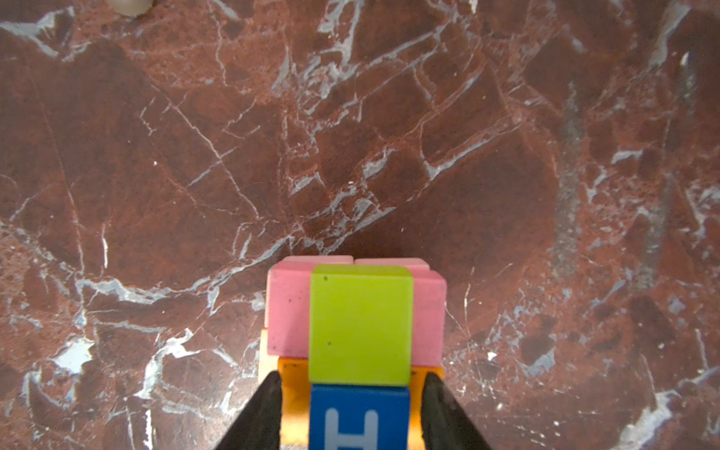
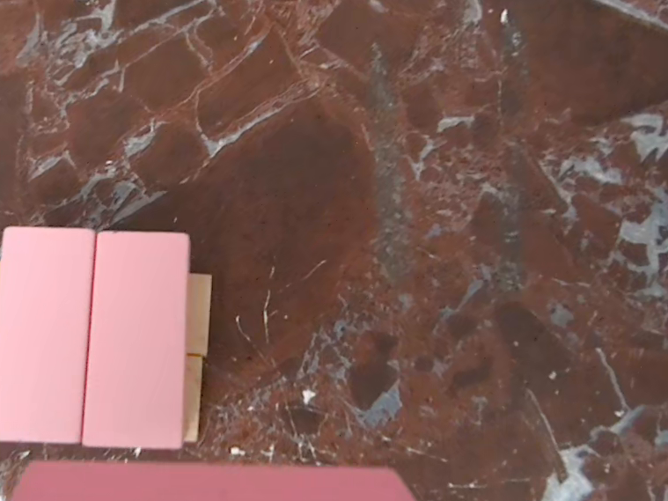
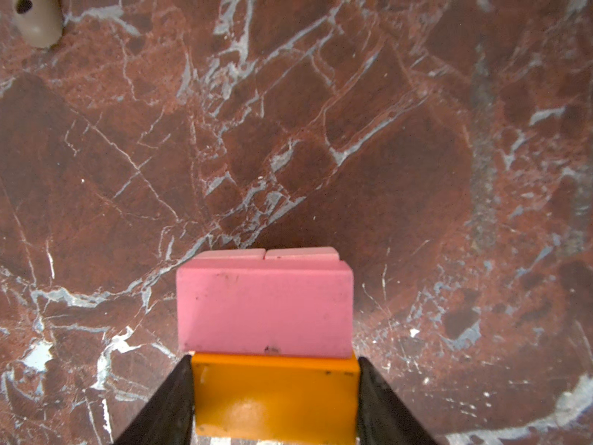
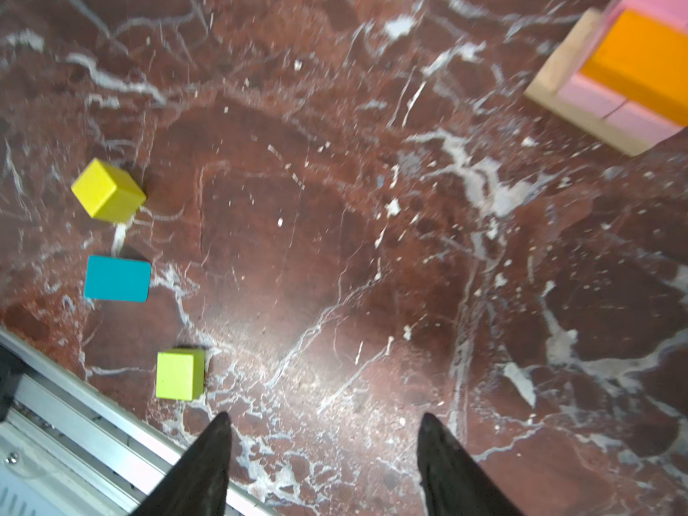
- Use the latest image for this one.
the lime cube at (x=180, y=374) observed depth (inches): 7.9
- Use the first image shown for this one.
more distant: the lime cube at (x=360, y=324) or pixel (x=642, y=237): pixel (x=642, y=237)
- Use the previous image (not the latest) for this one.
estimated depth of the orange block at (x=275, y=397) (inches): 3.3
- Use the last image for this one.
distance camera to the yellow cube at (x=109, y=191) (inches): 7.9
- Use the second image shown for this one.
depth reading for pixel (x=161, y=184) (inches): 8.4
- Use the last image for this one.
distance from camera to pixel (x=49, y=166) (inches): 9.5
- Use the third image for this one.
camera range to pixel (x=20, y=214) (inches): 4.8
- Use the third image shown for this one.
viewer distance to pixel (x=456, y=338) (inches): 5.3
